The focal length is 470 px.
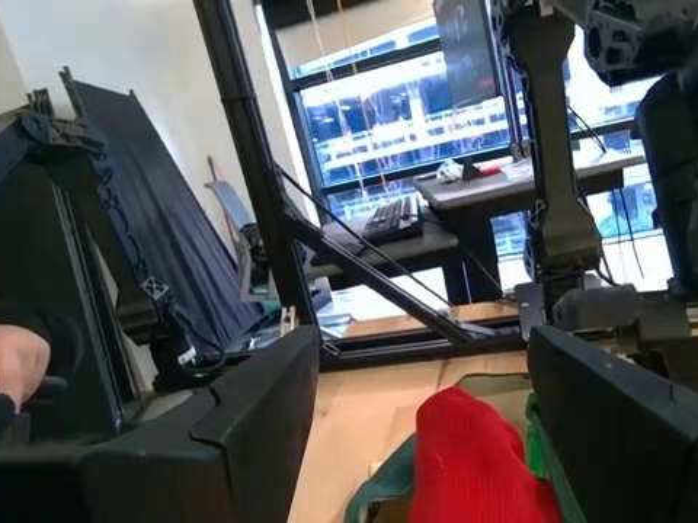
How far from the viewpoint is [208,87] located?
129.76 inches

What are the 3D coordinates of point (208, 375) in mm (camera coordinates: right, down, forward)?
(-218, 179, 757)

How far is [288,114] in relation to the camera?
3459 millimetres

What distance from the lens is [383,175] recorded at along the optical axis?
11.361ft

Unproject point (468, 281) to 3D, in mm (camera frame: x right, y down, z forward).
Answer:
(270, 44, 1034)

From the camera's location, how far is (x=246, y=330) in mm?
3175

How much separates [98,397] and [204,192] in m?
1.45

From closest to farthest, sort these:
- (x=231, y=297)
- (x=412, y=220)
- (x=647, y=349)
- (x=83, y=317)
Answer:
(x=647, y=349), (x=412, y=220), (x=83, y=317), (x=231, y=297)

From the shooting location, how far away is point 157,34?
327.7 cm

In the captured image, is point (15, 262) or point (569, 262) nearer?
point (569, 262)

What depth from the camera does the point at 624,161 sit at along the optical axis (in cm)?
93.3

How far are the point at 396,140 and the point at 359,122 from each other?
29.6 cm

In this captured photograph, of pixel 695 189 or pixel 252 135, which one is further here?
pixel 252 135

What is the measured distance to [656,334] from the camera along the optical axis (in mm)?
210

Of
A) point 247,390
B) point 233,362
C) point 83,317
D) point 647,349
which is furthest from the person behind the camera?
point 83,317

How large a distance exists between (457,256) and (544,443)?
31.17 inches

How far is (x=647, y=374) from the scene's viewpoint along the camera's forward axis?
2.93 inches

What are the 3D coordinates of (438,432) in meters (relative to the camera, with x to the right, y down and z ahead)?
(0.043, 0.082, 0.222)

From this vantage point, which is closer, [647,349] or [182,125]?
[647,349]

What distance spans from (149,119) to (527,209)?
2674 millimetres

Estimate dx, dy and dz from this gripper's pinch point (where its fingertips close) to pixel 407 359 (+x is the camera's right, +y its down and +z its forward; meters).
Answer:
(0.064, 0.119, 0.544)

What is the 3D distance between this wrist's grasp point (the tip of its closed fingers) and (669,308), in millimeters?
174

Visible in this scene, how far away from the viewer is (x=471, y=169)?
1190 millimetres

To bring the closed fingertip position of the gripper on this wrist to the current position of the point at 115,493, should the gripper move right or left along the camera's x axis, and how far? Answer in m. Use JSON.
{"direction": "left", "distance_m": 0.039}

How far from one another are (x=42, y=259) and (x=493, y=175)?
2321mm

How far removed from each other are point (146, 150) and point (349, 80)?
1453mm

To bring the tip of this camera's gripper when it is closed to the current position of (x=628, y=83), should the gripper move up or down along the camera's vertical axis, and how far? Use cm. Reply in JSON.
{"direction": "up", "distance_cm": 12.3}
